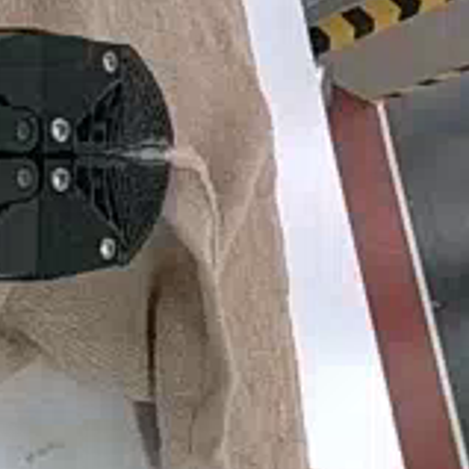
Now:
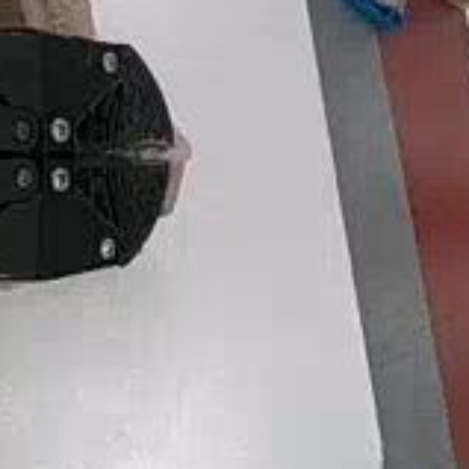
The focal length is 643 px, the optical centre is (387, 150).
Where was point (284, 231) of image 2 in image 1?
[343, 331]
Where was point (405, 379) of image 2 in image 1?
hidden
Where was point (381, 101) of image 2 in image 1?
hidden
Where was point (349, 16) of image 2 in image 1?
hidden
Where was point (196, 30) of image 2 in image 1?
[286, 193]
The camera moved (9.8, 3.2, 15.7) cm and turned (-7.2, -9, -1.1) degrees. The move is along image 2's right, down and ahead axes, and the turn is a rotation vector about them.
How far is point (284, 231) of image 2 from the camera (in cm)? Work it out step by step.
Match in image 1: (343, 331)
Lens distortion: small
With the camera's turn undone = (343, 331) rotated by (7.2, 9, 1.1) degrees = (442, 246)
Parallax in x = 442 - 284 = 158 px
Pixels from centre = 442 - 387 = 55 px
Depth = (focal length * move right - pixels from centre * move ahead) / parallax = (643 * 9.8 - 55 * 15.7) / 158 = (6301.4 - 863.5) / 158 = 5437.9 / 158 = 34.4 cm
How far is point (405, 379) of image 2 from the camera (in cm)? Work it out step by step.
Match in image 1: hidden, so can't triangulate
Depth ~ 189.6 cm
